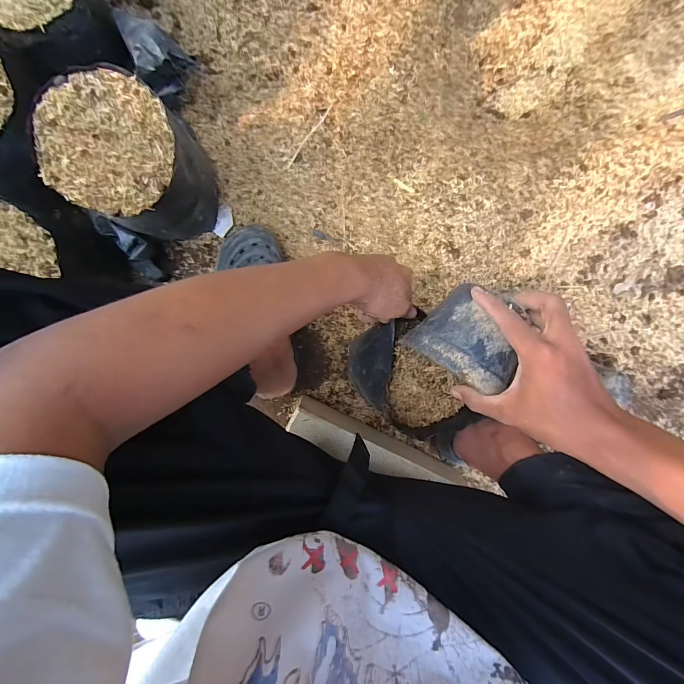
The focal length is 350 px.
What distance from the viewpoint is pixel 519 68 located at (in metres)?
0.600

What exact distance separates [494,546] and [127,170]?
0.558 m

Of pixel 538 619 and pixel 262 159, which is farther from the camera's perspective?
pixel 262 159

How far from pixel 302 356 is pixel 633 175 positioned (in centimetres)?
54.6

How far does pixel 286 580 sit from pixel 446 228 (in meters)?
0.479

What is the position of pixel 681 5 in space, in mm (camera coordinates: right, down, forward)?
(497, -493, 510)

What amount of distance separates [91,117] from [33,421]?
419mm

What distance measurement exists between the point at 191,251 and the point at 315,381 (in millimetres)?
303

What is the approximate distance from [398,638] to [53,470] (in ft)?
0.750

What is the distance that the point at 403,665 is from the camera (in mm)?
220

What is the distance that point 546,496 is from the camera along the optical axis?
1.415 feet

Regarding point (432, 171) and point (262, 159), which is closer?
point (432, 171)

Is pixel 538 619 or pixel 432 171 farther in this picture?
pixel 432 171

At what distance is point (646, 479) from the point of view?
25.6 cm

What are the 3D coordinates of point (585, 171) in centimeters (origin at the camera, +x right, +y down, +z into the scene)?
(32.8, -23.0, 46.8)

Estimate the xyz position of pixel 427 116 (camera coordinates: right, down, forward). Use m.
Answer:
(0.130, -0.345, 0.531)

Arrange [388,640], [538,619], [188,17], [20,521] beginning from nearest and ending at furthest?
[20,521] → [388,640] → [538,619] → [188,17]

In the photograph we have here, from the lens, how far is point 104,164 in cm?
40.2

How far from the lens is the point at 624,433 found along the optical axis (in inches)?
10.59

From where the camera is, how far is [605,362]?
64.2cm

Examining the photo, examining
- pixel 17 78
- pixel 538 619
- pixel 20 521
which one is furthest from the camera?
pixel 17 78

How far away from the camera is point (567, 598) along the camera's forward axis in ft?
0.924

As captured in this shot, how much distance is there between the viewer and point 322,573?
0.767ft
